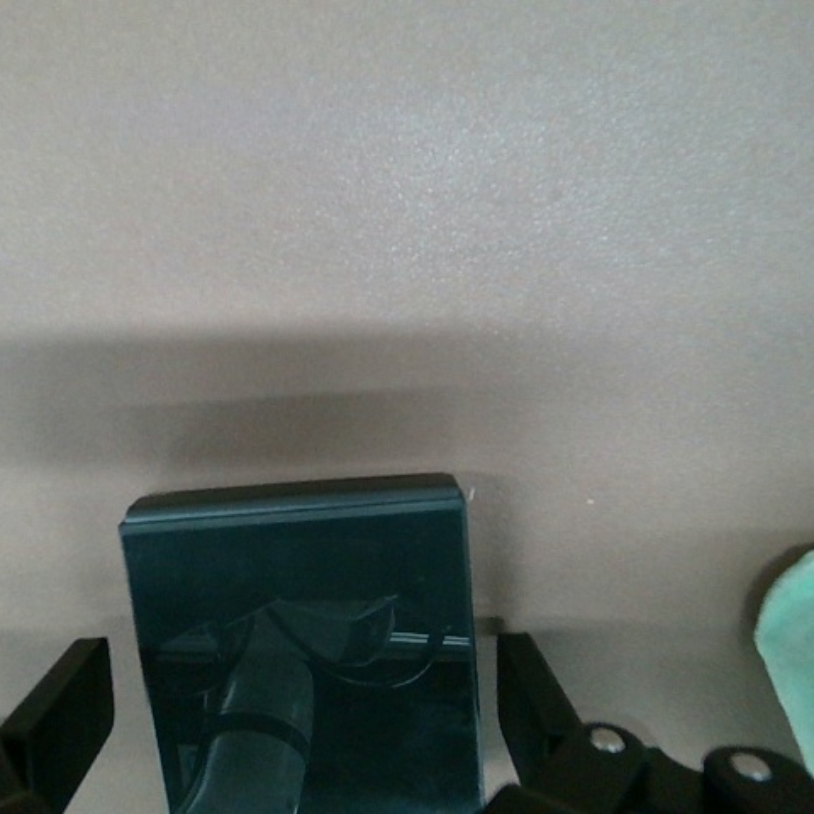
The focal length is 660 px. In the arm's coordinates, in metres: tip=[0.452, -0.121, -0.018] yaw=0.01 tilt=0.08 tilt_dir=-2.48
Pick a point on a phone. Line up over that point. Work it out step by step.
Phone: pixel (302, 594)
Going straight down, the gripper lands at: (304, 648)
Gap right in the picture ≈ 0.003 m
Gap up in the picture ≈ 0.028 m
Picture right, in the arm's axes = (cos(yaw), sin(yaw)) = (cos(0.01), sin(0.01)) = (1.000, 0.010)
Picture up, in the arm's axes = (-sin(yaw), cos(yaw)) = (-0.010, 1.000)
Move = gap right × picture right + gap up × picture up = 0.003 × (1.000, 0.010) + 0.028 × (-0.010, 1.000) = (0.003, 0.028) m
Goal = tip + move = (0.452, -0.121) + (0.003, 0.028) = (0.455, -0.093) m
Distance to move = √(0.003² + 0.028²) = 0.028 m
Lined up before the move (within 0.02 m)? 0.028 ≥ 0.02, so no
